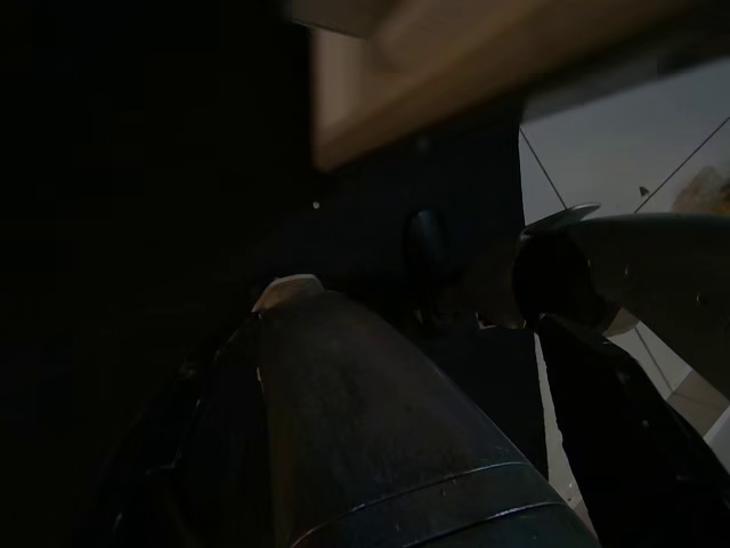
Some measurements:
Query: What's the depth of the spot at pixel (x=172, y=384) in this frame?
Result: Around 0.082 meters.
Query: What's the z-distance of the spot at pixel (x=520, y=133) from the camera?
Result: It's roughly 0.707 meters from the lens.
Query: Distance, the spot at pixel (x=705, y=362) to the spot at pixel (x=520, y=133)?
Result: It's about 0.564 meters.
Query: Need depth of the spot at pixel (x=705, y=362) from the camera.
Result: It's 0.214 meters away.
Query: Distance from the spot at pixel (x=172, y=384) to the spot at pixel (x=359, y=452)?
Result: Approximately 0.055 meters.
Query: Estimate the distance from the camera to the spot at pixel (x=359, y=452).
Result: It's about 0.117 meters away.
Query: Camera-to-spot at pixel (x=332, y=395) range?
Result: I'd estimate 0.138 meters.
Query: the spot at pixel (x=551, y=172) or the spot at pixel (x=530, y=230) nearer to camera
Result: The spot at pixel (x=530, y=230) is nearer.
